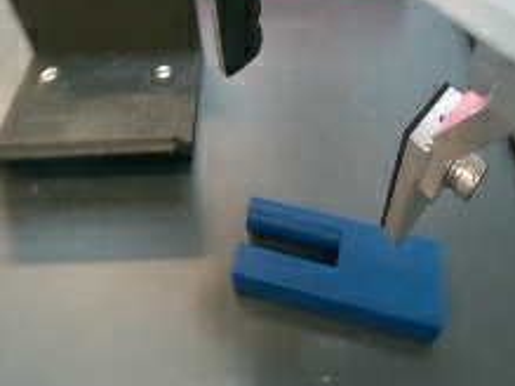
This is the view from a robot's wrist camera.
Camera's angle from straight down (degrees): 38°
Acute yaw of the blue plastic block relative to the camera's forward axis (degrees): 71°
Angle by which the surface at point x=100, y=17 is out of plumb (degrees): 0°
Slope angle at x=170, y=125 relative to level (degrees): 0°
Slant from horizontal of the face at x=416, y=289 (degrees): 1°
